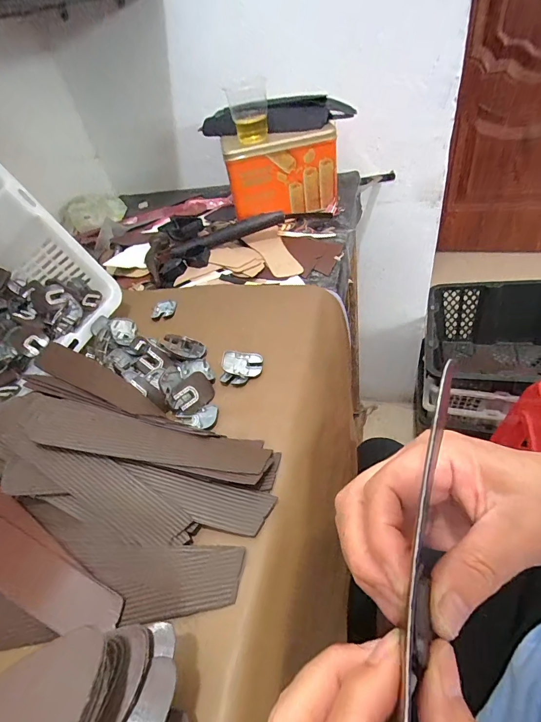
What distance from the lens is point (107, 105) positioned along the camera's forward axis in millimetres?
789

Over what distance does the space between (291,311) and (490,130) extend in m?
1.74

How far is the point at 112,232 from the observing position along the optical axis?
646 mm

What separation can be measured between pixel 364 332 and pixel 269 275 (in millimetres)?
650

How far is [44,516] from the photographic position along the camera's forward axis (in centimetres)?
26.1

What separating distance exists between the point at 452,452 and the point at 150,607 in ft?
0.65

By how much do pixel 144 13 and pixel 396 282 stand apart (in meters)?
0.78

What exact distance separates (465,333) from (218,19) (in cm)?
100.9

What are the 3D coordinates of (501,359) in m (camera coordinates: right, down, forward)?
(0.692, -0.004, 1.089)

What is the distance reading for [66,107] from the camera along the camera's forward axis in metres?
0.81

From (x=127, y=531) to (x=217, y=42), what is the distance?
793 millimetres

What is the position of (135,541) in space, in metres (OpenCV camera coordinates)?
(-0.091, 0.121, 0.245)

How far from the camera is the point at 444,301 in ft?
3.59

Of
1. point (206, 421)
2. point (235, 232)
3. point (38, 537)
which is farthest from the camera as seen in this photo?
point (235, 232)

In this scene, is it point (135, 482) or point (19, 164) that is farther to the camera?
point (19, 164)

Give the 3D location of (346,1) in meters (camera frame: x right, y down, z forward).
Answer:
(0.073, -0.347, 0.351)

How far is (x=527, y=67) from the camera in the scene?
4.462ft

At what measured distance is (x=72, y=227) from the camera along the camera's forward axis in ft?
2.45

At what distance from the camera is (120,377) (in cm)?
34.0

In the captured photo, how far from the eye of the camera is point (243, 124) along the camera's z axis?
0.57 meters

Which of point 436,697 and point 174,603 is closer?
point 436,697

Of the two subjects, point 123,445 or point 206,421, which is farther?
point 206,421

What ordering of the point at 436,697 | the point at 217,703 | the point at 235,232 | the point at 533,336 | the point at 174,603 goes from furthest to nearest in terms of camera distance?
1. the point at 533,336
2. the point at 235,232
3. the point at 174,603
4. the point at 217,703
5. the point at 436,697
